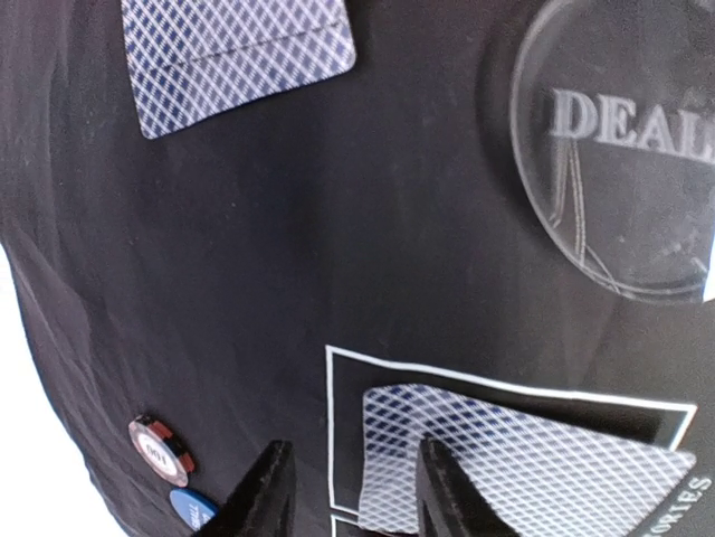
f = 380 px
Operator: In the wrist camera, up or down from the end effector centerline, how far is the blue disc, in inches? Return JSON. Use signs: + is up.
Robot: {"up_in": -3.9}
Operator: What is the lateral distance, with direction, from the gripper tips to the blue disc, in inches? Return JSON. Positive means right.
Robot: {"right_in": -3.3}
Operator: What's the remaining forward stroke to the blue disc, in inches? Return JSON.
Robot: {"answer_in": 1.1}
